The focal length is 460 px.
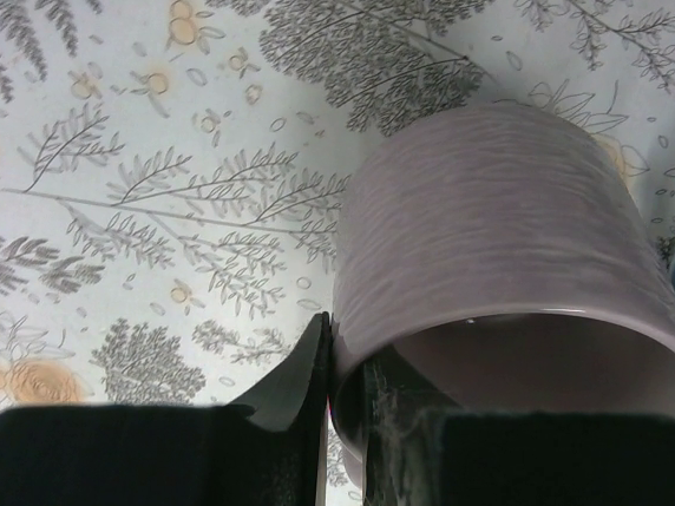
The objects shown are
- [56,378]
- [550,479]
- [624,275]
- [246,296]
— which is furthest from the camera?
[56,378]

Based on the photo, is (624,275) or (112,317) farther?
(112,317)

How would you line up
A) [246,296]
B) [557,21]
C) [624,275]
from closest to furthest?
[624,275] < [557,21] < [246,296]

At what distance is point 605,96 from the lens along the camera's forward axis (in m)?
0.186

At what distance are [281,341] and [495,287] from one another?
0.513 feet

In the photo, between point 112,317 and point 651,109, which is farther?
point 112,317

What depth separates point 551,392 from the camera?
0.487 ft

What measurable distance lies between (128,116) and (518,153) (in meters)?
0.166

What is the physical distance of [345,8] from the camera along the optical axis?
184 millimetres

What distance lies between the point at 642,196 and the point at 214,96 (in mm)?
190

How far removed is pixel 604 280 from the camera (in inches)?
3.67

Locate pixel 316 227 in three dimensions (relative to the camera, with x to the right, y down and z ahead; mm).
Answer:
(-9, -12, 212)

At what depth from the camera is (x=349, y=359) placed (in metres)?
0.105

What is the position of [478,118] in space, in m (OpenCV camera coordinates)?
(0.039, -0.037, 0.128)

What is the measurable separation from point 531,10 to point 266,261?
153 millimetres

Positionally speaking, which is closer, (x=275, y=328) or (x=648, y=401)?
(x=648, y=401)

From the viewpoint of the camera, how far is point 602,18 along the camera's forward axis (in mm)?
178

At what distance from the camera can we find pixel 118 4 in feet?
0.623

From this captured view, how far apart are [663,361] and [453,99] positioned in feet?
0.406

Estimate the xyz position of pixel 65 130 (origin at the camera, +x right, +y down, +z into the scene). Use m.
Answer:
(-0.120, -0.054, 0.207)

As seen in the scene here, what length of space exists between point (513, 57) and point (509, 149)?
8.9 cm

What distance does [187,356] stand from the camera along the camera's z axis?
238 mm

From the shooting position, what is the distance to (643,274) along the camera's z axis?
0.100 metres
